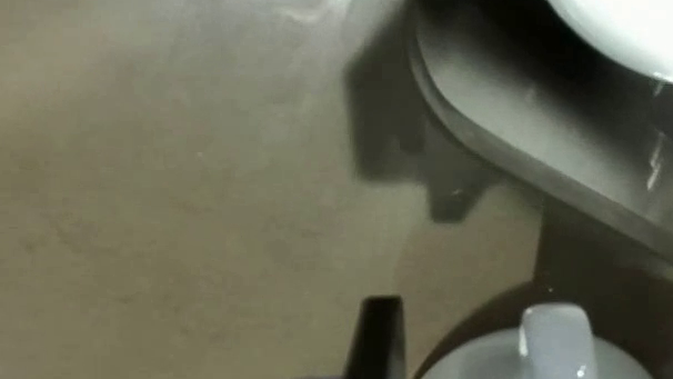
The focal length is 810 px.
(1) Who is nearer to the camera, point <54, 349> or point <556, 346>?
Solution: point <556, 346>
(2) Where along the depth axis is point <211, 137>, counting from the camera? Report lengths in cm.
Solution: 20.3
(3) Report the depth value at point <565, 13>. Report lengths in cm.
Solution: 28.7
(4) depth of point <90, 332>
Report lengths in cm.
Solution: 23.5
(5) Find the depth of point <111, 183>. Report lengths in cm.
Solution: 21.3
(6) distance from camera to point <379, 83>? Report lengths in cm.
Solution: 19.1
